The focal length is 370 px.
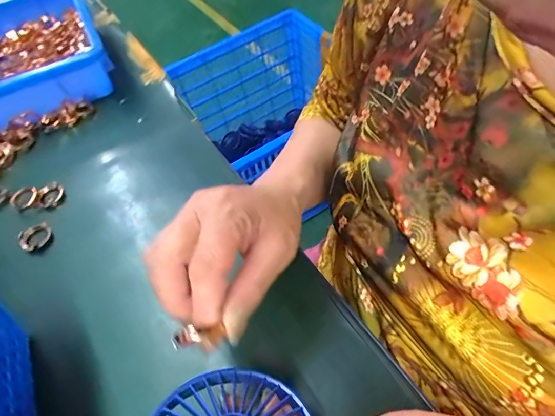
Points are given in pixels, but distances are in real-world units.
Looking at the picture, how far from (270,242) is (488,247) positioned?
118 millimetres

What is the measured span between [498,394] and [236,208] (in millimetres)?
173

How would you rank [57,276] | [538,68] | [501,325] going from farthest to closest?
[57,276] > [501,325] > [538,68]

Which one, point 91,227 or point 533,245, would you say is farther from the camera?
point 91,227

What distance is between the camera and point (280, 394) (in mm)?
209

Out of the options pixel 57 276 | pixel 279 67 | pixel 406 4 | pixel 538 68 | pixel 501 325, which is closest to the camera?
pixel 538 68

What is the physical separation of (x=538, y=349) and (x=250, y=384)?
5.85 inches

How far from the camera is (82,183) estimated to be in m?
0.380

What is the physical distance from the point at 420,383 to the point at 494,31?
0.241 m

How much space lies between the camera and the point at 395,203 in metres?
0.234

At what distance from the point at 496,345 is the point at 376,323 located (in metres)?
0.119

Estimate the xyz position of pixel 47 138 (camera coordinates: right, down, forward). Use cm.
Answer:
(-26.2, -8.0, 42.4)

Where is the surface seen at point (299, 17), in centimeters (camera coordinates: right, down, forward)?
(7.0, -62.3, 121.4)

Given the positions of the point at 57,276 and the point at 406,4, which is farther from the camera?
the point at 57,276

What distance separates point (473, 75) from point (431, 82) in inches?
0.92

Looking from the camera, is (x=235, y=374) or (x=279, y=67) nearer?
(x=235, y=374)

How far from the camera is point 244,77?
4.062ft

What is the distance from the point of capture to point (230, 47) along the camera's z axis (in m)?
1.127

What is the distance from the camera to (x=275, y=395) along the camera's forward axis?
20.8cm

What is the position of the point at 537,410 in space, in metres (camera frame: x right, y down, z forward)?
(0.130, 0.101, 0.186)

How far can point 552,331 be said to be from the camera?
16.9 centimetres

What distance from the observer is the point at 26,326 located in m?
0.325

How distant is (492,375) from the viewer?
0.199 metres
